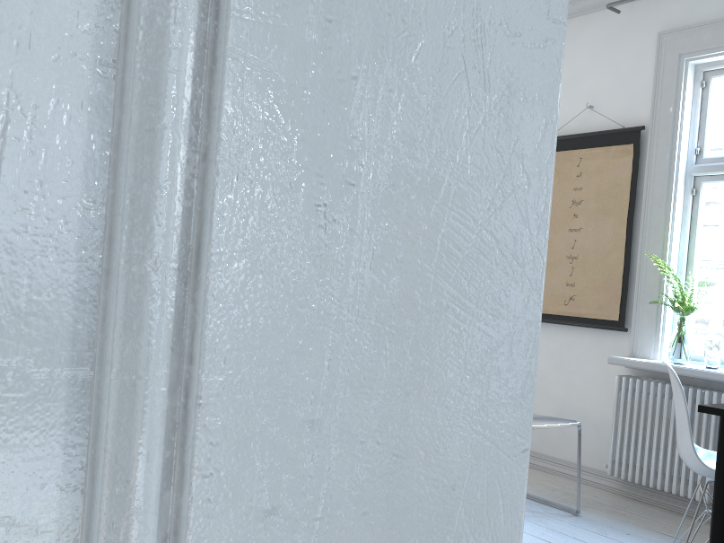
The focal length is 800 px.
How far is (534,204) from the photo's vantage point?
0.26m

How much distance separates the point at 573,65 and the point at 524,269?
490 centimetres

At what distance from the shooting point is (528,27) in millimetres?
252

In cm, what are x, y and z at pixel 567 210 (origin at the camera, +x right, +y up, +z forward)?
(123, 36, 472)

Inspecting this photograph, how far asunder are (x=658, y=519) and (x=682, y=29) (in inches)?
100

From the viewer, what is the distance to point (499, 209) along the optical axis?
0.25 meters

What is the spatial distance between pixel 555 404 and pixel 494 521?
467 cm

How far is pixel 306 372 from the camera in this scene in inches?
8.2

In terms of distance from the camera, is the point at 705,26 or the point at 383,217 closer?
the point at 383,217

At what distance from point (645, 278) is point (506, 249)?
14.1 ft

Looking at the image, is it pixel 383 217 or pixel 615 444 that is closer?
pixel 383 217

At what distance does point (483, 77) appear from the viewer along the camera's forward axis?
0.79ft

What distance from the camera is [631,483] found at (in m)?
4.24

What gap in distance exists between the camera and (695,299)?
4186 mm

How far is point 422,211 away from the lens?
0.23 m

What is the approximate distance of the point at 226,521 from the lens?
0.64ft

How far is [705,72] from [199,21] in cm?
456

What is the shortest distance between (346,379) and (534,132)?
0.10m

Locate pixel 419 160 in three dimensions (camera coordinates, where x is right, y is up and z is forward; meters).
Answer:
(0.02, 0.03, 0.23)

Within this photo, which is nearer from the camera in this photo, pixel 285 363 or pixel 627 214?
pixel 285 363

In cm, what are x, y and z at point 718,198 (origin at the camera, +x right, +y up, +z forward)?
(187, 38, 413)

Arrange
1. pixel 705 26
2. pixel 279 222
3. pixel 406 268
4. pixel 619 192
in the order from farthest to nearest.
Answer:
1. pixel 619 192
2. pixel 705 26
3. pixel 406 268
4. pixel 279 222

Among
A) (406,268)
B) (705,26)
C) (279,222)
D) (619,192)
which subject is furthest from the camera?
(619,192)
